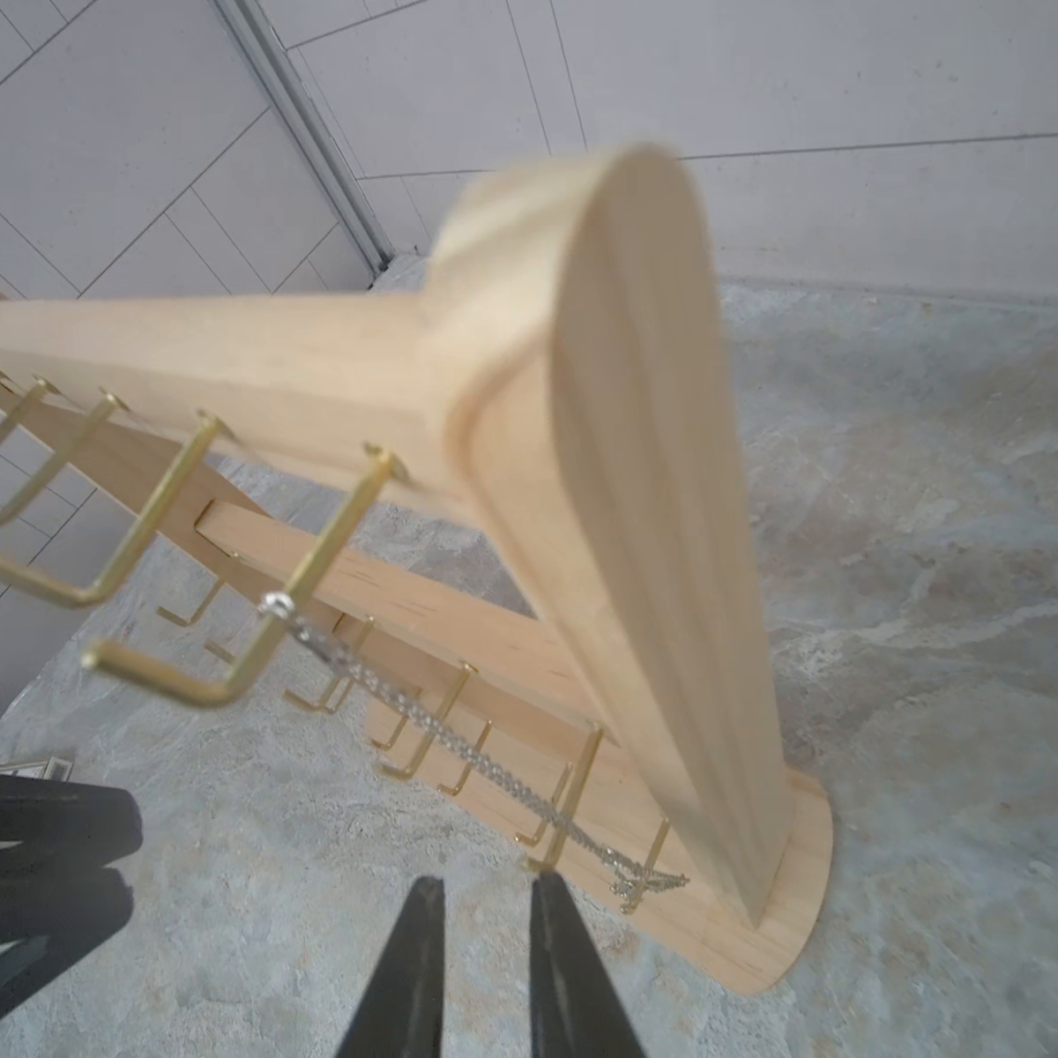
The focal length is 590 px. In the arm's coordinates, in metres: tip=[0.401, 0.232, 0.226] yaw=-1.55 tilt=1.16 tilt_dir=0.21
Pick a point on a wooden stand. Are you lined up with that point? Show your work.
Wooden stand: at (541, 391)
Going straight down, the gripper lands at: (690, 997)
Error right in the image ≈ 0.035 m (measured in the arm's xy plane; from this camera angle, the point appears left of the landing spot)
Error up in the image ≈ 0.017 m
Image right, in the arm's axes = (cos(yaw), sin(yaw)) = (cos(-1.55), sin(-1.55)) = (0.021, -1.000)
Image up, in the arm's axes = (-sin(yaw), cos(yaw)) = (1.000, 0.021)
Move = error right × image right + error up × image up = 0.035 × (0.021, -1.000) + 0.017 × (1.000, 0.021) = (0.018, -0.035) m
Goal = tip + move = (0.401, 0.232) + (0.018, -0.035) = (0.419, 0.197) m
Distance to move = √(0.018² + (-0.035)²) = 0.039 m
Lined up (within 0.02 m)? 0.039 ≥ 0.02, so no
